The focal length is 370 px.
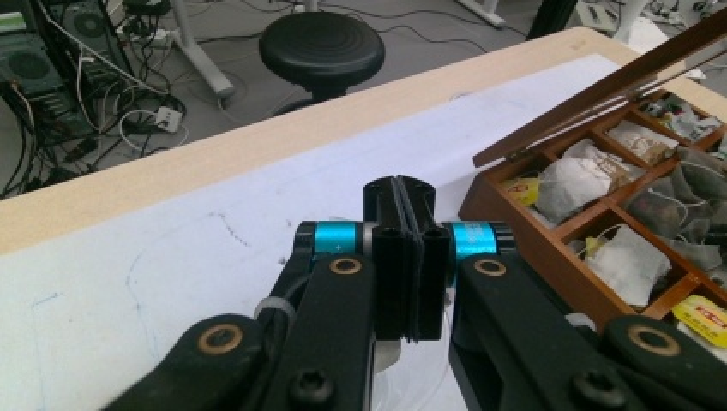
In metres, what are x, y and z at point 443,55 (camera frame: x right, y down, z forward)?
(0.386, -0.730, 1.805)

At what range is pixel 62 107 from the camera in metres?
1.143

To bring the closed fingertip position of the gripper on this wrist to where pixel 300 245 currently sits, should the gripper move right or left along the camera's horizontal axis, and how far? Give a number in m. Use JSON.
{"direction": "left", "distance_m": 0.026}

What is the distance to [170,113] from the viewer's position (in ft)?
4.205

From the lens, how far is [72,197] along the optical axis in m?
0.297

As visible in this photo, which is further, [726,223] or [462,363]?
[726,223]

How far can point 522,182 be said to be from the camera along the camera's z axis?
274 millimetres

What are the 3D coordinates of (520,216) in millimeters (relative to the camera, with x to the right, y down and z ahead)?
(103, 7, 244)

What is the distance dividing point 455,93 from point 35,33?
3.881ft

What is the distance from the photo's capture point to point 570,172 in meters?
0.268

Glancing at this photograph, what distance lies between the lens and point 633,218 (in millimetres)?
265

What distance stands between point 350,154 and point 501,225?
9.90 inches

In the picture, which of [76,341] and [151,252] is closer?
[76,341]

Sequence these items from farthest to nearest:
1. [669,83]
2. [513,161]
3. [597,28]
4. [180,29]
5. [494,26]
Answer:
[494,26] > [597,28] > [180,29] > [669,83] > [513,161]

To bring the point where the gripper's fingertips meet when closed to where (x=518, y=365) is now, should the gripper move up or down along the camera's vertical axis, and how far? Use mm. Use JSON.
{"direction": "down", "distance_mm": 21}

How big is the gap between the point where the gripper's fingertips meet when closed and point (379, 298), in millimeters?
31

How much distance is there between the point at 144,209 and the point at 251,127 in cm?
13.8

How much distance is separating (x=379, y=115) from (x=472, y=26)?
6.405 feet

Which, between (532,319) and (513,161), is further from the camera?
(513,161)

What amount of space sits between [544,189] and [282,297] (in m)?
0.240

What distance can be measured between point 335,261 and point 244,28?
1.985m

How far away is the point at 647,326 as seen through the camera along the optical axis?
0.061 meters

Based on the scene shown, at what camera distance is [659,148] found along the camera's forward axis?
0.307 metres

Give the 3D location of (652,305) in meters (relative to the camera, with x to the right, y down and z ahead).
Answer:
(0.164, 0.057, 0.209)

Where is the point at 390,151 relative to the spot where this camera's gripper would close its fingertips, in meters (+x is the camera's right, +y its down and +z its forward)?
(0.014, -0.052, 0.234)

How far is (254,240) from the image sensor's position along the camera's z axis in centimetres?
27.1

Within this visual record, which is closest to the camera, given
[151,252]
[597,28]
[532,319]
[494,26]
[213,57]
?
[532,319]
